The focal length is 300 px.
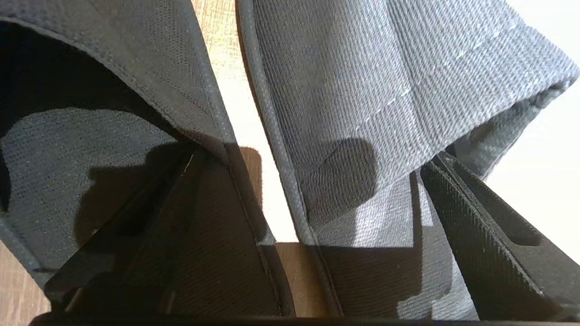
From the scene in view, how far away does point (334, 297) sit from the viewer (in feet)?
0.332

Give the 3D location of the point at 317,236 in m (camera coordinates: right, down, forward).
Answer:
(0.009, 0.024, 0.102)

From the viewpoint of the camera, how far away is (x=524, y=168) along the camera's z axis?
163mm

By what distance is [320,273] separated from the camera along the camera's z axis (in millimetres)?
104

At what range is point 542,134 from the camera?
0.538 feet

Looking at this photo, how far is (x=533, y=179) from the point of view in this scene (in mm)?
164

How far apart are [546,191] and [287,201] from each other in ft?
0.513

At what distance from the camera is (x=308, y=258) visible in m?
0.106

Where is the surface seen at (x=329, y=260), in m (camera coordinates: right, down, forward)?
(0.013, 0.032, 0.101)

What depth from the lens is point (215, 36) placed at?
0.135 meters

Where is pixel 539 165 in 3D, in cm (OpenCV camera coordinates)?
(14.1, -0.1, 16.5)

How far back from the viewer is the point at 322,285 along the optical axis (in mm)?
105

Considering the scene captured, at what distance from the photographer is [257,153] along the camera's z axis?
0.118 meters
